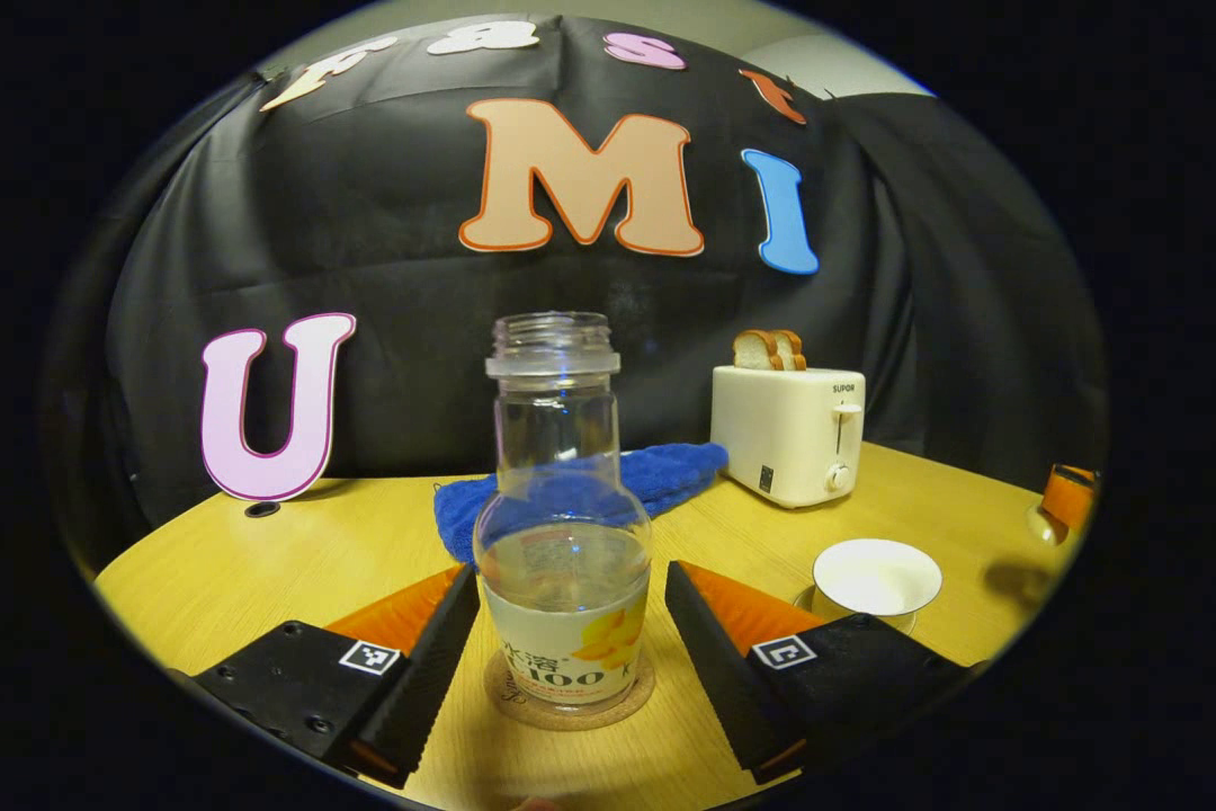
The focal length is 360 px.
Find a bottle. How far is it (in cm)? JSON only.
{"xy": [564, 527], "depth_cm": 9.6}
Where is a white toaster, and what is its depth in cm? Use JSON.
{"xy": [784, 412], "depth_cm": 32.5}
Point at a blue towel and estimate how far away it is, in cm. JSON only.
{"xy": [669, 471], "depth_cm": 39.5}
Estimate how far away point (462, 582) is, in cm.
12.4
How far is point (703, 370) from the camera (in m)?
0.544
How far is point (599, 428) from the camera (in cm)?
10.0
